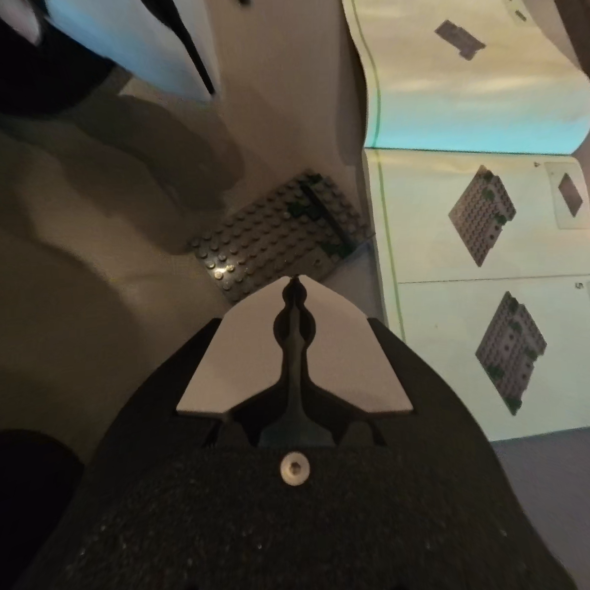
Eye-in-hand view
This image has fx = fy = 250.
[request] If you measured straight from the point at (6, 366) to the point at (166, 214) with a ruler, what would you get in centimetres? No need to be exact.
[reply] about 11 cm
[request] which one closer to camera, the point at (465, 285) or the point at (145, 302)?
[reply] the point at (145, 302)
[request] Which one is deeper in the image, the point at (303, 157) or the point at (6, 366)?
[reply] the point at (303, 157)
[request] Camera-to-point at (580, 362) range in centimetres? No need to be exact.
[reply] about 17 cm
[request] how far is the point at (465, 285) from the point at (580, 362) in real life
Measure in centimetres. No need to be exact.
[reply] about 9 cm
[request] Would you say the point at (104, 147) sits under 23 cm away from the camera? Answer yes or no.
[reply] yes
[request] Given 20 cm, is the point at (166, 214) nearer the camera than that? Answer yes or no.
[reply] yes
